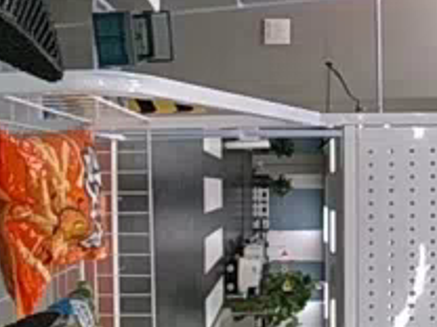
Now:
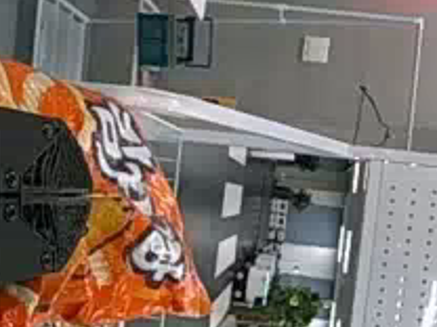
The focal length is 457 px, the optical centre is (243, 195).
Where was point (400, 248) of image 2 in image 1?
[384, 211]
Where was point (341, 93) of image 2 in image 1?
[307, 72]
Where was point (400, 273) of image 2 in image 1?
[387, 237]
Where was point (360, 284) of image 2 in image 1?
[349, 254]
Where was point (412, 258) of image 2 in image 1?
[398, 220]
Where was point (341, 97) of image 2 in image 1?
[308, 76]
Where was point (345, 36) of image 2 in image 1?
[306, 14]
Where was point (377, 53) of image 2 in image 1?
[338, 28]
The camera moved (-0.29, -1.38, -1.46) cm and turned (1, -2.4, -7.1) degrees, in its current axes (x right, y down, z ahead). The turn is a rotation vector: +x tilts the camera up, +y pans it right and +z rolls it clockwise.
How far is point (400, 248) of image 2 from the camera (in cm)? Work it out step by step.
Same point in image 1: (384, 211)
Lens distortion: small
Without the rotation = (384, 211) rotated by (-1, 2.4, 7.1) degrees = (402, 238)
Disparity in y = 238 - 248 = -10 px
Pixels from centre = 238 - 195 = 43 px
Depth = (focal length · move down - pixels from centre · move ahead) / disparity = (457 · (-1.38) - 43 · (-1.46)) / (-10) = (-630.66 - (-62.78)) / (-10) = -567.88 / (-10) = 56.8 cm
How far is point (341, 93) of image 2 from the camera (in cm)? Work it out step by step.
Same point in image 1: (307, 72)
Lens distortion: small
Without the rotation = (307, 72) rotated by (-1, 2.4, 7.1) degrees = (341, 90)
Disparity in y = 90 - 93 = -3 px, too small to triangulate
Depth by eye ≈ 220.6 cm
